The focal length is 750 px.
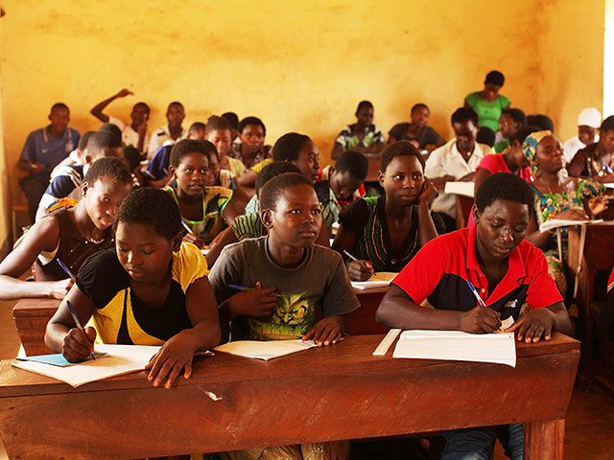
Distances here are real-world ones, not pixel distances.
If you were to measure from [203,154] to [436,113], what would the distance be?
6.68 meters

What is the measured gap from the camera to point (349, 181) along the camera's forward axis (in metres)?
4.21

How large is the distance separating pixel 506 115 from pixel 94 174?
5736 millimetres

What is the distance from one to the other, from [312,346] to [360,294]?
863mm

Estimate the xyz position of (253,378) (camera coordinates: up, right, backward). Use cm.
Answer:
(-37, -13, -188)

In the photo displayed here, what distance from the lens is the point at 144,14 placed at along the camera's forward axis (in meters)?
9.19

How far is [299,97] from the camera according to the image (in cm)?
970

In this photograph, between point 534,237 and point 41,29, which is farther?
point 41,29

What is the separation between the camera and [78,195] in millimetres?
4516

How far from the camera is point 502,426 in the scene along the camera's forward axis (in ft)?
7.77

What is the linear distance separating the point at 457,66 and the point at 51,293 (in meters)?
8.23

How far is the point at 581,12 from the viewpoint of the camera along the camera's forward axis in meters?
8.66

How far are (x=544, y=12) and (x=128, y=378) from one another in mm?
9178

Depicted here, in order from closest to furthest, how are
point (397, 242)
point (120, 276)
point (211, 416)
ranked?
point (211, 416) < point (120, 276) < point (397, 242)

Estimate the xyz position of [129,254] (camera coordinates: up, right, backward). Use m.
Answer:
(-0.07, -0.51, -2.13)

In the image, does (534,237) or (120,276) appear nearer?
(120,276)

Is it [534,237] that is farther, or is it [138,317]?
[534,237]

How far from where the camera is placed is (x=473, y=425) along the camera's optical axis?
2014 millimetres

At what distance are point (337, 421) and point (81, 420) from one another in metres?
0.64

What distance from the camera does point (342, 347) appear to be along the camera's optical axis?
2.09m

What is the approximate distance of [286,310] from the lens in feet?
8.00

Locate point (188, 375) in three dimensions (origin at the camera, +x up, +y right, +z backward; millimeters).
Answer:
(-360, -293, -1851)

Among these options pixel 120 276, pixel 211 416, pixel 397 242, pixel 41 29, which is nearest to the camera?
pixel 211 416
